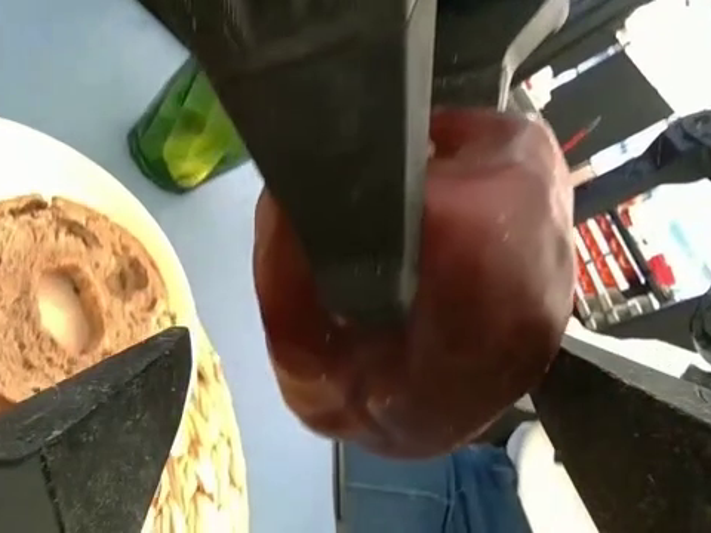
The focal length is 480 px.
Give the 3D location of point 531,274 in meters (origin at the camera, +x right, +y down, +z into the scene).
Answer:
(0.027, 0.001, 0.078)

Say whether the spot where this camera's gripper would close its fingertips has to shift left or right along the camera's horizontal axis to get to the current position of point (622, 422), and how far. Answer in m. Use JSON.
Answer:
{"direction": "right", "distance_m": 0.042}

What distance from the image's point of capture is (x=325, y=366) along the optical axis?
0.271 ft

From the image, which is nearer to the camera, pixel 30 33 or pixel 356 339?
pixel 356 339

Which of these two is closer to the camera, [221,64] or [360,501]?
[221,64]

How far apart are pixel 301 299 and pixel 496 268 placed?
0.100ft

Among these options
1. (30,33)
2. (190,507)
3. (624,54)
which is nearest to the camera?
(190,507)

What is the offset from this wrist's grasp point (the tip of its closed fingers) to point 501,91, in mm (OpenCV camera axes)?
(34, -62, 9)

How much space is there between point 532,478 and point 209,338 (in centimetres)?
47.9

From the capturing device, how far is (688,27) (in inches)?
133.05

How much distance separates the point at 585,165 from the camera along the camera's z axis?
3.016m

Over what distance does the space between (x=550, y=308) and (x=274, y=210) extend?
4.8 cm

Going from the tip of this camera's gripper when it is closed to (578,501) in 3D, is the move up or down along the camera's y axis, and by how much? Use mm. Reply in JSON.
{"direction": "down", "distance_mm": 253}

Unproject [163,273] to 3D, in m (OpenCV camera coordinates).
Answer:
(-0.107, 0.004, 0.259)

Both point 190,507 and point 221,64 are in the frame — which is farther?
point 190,507

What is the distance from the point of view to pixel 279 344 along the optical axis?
0.083 meters

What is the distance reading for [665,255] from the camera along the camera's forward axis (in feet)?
10.988

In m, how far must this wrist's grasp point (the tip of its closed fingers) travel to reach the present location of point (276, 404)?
0.254

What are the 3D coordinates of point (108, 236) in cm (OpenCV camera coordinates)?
(-12.9, -1.6, 24.0)

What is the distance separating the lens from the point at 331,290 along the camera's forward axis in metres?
0.069

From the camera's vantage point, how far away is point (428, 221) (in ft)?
0.239

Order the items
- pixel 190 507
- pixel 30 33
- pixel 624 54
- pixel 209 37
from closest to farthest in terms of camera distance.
pixel 209 37 → pixel 190 507 → pixel 30 33 → pixel 624 54

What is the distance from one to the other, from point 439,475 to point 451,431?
0.563 meters

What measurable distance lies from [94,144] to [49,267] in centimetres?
12.6

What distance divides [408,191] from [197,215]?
325mm

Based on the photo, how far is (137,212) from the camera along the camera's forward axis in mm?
266

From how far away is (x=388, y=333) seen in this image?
0.251 ft
